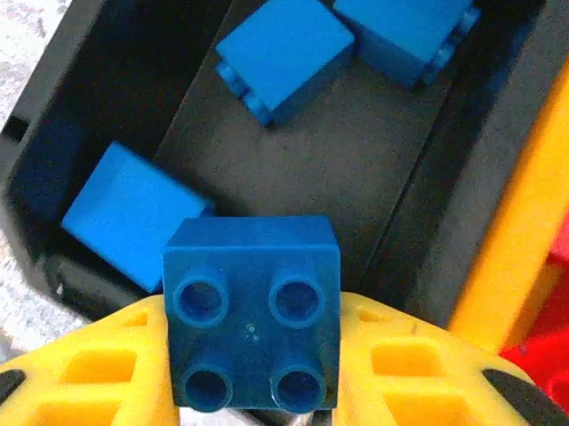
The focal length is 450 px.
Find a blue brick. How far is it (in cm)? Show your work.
Pixel: (251, 283)
Edges: (167, 314), (338, 314)
Span in pixels = 338 - 167 = 171 px
Actual span ~ 3.0 cm
Distance from the camera = focal length * actual span / span in pixels = 450 * 3.0 / 171 = 7.9 cm
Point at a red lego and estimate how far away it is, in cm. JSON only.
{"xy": [567, 362], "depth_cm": 12.7}
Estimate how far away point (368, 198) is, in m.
0.17
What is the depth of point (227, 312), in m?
0.08
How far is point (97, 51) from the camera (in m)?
0.13
